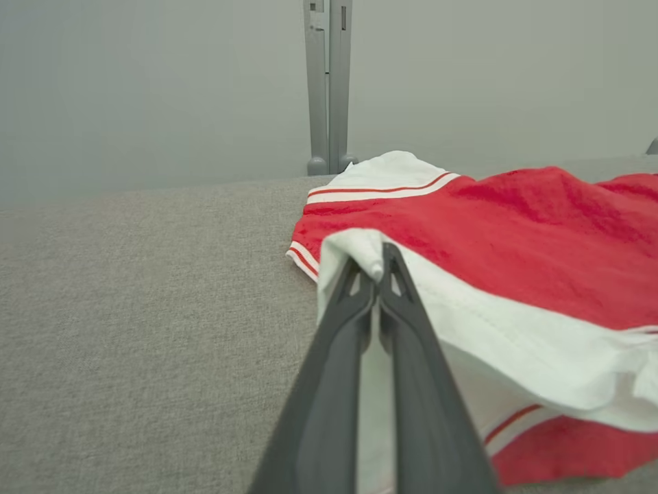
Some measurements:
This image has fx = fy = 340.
Out of the spot at (228, 335) and the spot at (624, 392), which one is the farther away? Format: JSON
=> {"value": "spot at (228, 335)"}
Work out how far the spot at (524, 240) is from the camera's viewpoint. (Unit: inches) Format: JSON
=> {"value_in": 10.0}
What's the z-distance of the spot at (99, 403) from the camera (inches)? Format: JSON
=> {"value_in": 7.0}
Give the depth of the spot at (216, 56) relative to the camera. (Unit: inches) Format: JSON
=> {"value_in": 21.1}
Report the depth value at the spot at (199, 151). (Unit: inches) Format: JSON
=> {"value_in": 24.8}
What is the distance between the camera and the spot at (509, 197) (inches)? Format: JSON
=> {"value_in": 11.2}
